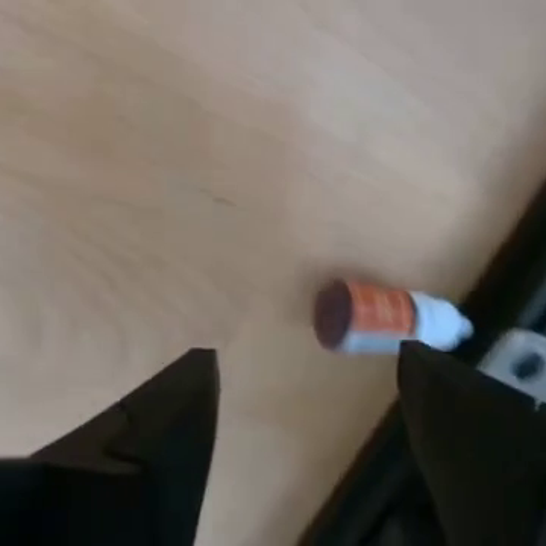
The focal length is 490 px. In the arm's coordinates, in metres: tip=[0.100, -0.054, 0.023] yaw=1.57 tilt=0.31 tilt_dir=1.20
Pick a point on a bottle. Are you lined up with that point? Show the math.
Bottle: at (370, 316)
Going straight down, the gripper lands at: (281, 309)
Offset right in the picture ≈ 0.018 m
Offset up in the picture ≈ 0.003 m
Picture right, in the arm's axes = (cos(yaw), sin(yaw)) = (cos(1.57), sin(1.57)) = (0.001, 1.000)
Picture up, in the arm's axes = (-sin(yaw), cos(yaw)) = (-1.000, 0.001)
Move = offset right · picture right + offset up · picture up = 0.018 · (0.001, 1.000) + 0.003 · (-1.000, 0.001) = (-0.003, 0.018) m
New position = tip + move = (0.100, -0.054) + (-0.003, 0.018) = (0.097, -0.036) m
Distance to move = √((-0.003)² + 0.018²) = 0.018 m
Lined up (within 0.02 m)? 0.018 < 0.02, so yes
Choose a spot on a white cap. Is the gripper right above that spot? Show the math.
White cap: at (445, 326)
Going straight down, the gripper lands at: (281, 309)
Offset right in the picture ≈ 0.040 m
Offset up in the picture ≈ -0.004 m
Picture right, in the arm's axes = (cos(yaw), sin(yaw)) = (cos(1.57), sin(1.57)) = (0.001, 1.000)
Picture up, in the arm's axes = (-sin(yaw), cos(yaw)) = (-1.000, 0.001)
Move = offset right · picture right + offset up · picture up = 0.040 · (0.001, 1.000) + (-0.004) · (-1.000, 0.001) = (0.004, 0.040) m
New position = tip + move = (0.100, -0.054) + (0.004, 0.040) = (0.104, -0.014) m
Distance to move = √(0.004² + 0.040²) = 0.040 m
Lined up (within 0.02 m)? 0.040 ≥ 0.02, so no
